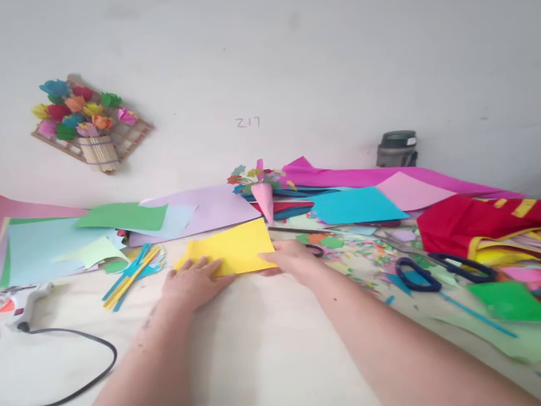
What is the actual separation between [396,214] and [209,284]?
0.41 meters

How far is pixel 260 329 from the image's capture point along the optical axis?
30.2cm

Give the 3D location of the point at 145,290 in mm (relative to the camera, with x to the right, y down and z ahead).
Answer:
(-197, 184, 371)

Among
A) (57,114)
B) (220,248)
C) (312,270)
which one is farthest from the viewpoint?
(57,114)

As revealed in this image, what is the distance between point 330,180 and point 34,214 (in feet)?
2.41

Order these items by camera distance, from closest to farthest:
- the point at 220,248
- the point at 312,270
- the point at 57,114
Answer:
the point at 312,270 → the point at 220,248 → the point at 57,114

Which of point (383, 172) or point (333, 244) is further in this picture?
point (383, 172)

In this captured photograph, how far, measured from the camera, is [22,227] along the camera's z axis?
0.49 metres

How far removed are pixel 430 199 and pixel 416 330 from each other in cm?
42.4

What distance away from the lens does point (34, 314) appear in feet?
1.03

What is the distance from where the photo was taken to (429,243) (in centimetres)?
47.2

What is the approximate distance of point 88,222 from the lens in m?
0.56

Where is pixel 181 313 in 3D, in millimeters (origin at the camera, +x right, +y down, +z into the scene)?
(-97, 162, 263)

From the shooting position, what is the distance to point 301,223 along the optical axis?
0.57 m

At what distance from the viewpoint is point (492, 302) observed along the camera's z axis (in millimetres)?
341

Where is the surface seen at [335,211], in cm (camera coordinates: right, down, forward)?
(13.1, 2.7, 58.7)

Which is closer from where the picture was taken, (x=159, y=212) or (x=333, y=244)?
(x=333, y=244)

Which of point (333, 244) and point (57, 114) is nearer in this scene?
point (333, 244)

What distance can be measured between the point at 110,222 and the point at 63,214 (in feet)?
0.43

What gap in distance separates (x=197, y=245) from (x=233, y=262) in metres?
0.11

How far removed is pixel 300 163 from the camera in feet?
2.68

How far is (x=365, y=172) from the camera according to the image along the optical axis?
0.73 m

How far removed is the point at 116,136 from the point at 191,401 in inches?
28.76
